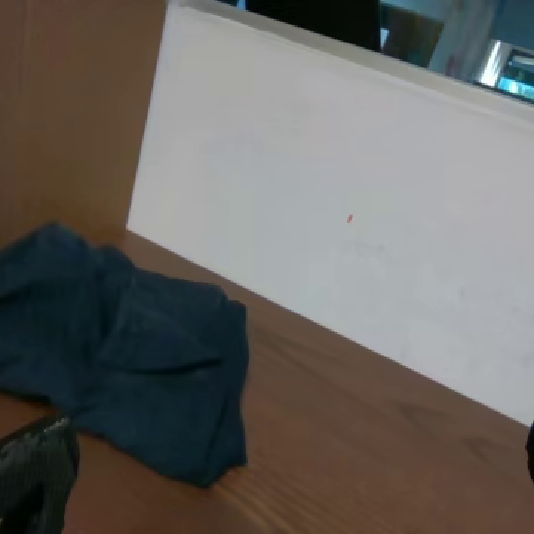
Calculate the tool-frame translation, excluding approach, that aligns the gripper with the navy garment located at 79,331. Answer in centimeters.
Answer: left by 22.0 / down by 18.9
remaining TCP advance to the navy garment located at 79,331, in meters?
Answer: 0.320
